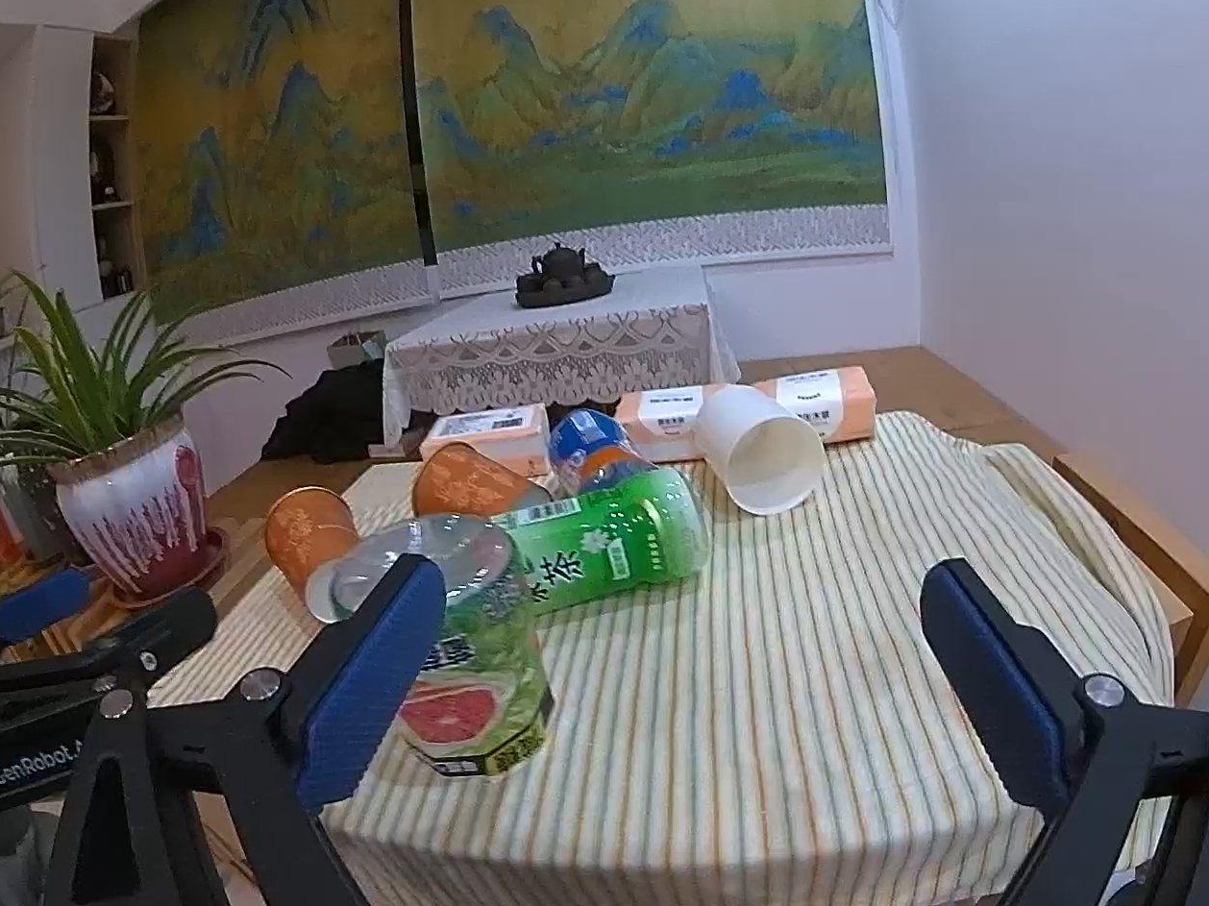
Does the white cup stretch wider than 0.09 m? Reply YES or NO.
Answer:
NO
Give the 3D distance separating the green tea bottle at (631, 533) and the white cup at (765, 452). [m]
Answer:
0.127
How far does the white cup extend at its longest, in m?
Answer:
0.106
How far does the green tea bottle lie from the point of view of this shot, in m?
Answer:
0.321
